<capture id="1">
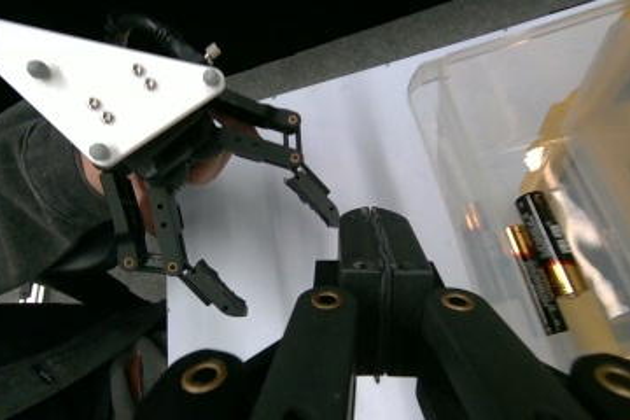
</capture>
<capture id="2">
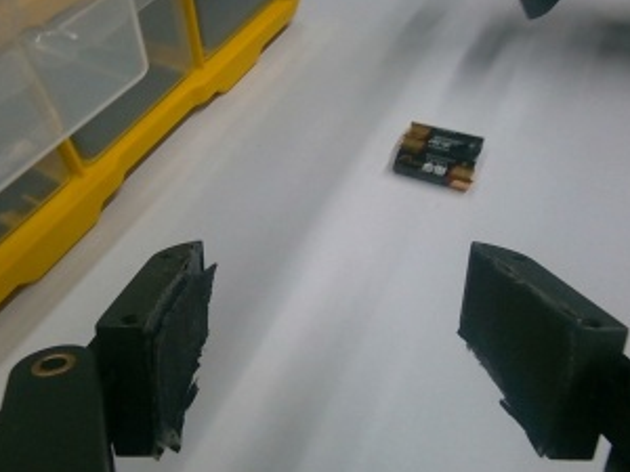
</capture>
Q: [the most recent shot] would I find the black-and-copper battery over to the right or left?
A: Right
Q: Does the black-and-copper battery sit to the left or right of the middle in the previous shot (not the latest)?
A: Right
